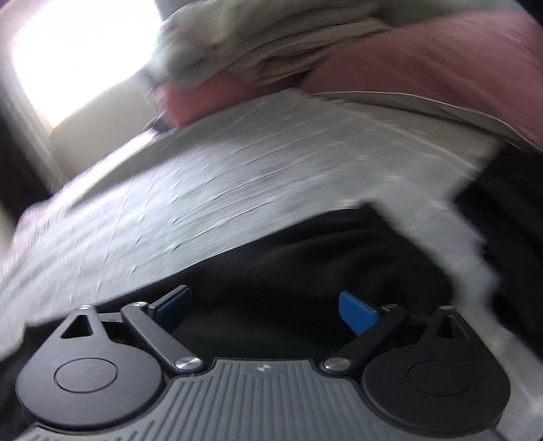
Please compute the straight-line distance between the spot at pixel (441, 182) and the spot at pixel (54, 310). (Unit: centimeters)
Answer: approximately 64.6 centimetres
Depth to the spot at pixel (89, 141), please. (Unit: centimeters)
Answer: approximately 183.6 centimetres
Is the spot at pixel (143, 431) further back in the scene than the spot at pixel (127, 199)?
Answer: no
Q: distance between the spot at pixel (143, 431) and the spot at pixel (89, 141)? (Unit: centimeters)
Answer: approximately 254.7 centimetres
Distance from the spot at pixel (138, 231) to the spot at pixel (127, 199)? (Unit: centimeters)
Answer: approximately 18.8 centimetres
